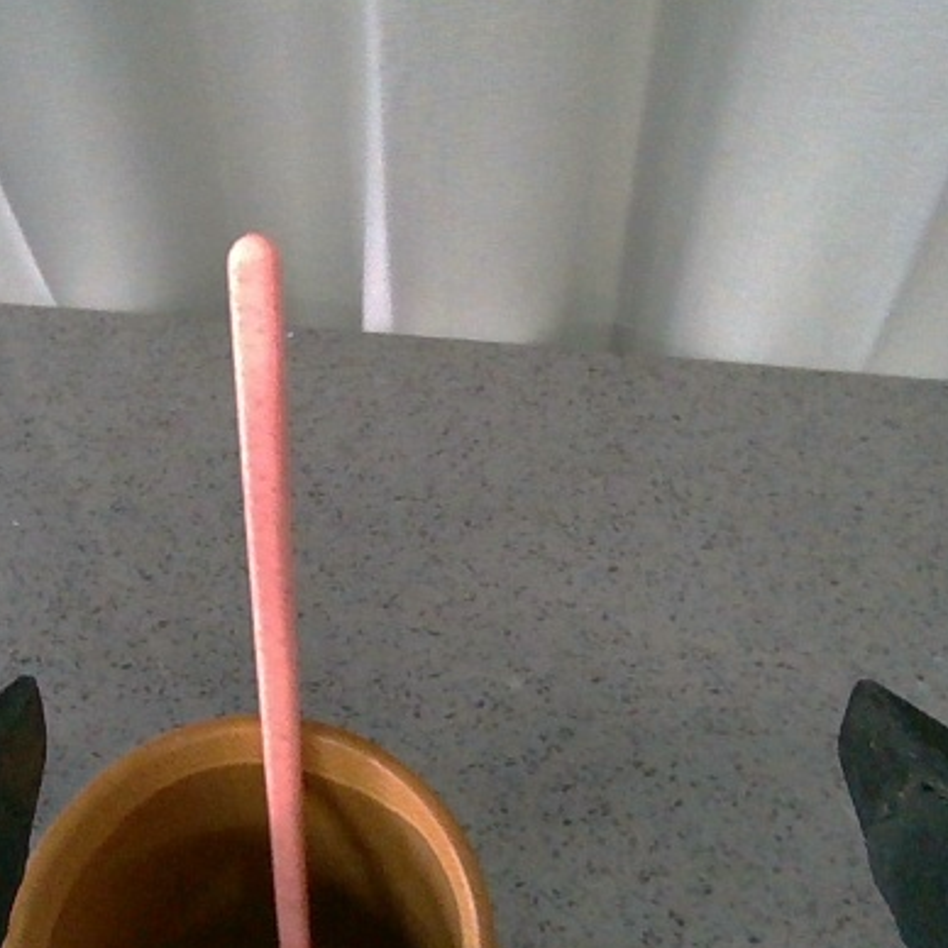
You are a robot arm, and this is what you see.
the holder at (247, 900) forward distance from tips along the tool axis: 6.4 cm
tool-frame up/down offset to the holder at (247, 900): down 11.7 cm
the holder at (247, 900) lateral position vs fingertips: left 2.9 cm
